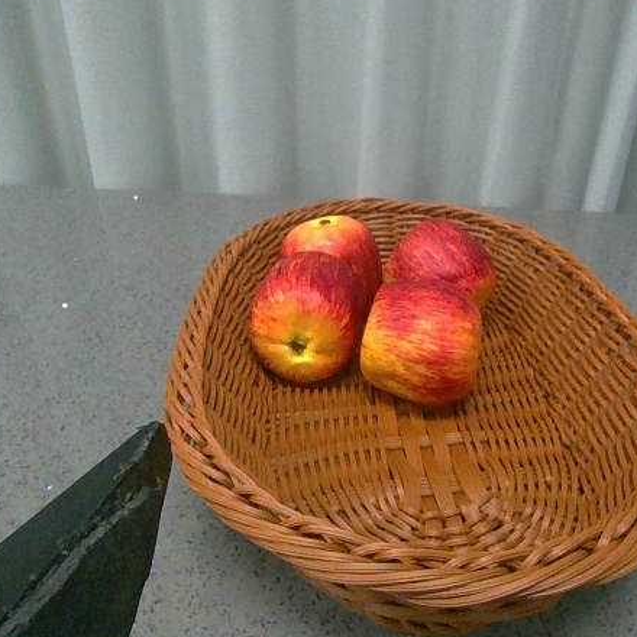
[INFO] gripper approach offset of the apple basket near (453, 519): 10 centimetres.
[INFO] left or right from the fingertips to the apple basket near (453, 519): Right.
